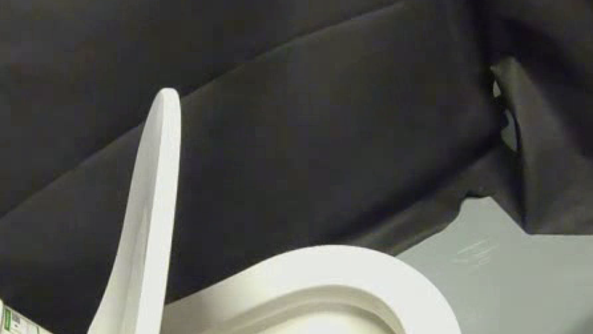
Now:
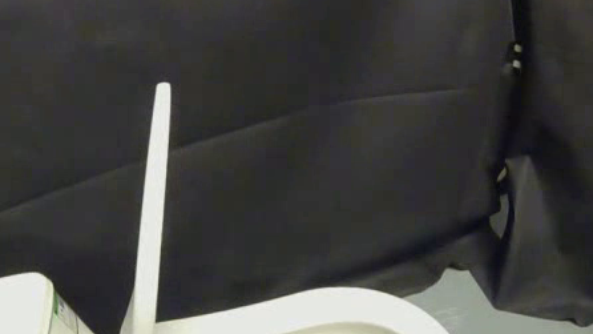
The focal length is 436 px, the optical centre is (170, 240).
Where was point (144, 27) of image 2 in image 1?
[31, 36]
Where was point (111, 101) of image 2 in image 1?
[27, 115]
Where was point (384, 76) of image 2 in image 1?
[307, 11]
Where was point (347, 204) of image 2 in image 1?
[320, 156]
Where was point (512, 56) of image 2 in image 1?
out of view
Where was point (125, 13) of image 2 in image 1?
[9, 30]
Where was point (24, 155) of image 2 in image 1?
out of view
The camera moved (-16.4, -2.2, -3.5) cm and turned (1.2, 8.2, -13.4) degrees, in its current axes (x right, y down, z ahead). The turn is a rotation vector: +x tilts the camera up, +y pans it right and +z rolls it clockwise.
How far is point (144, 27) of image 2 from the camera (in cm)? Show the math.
Same point in image 1: (31, 36)
Lens distortion: too large to triangulate
Depth ≈ 57.6 cm
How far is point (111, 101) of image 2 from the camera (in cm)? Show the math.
Same point in image 1: (27, 115)
Lens distortion: too large to triangulate
Depth ≈ 64.0 cm
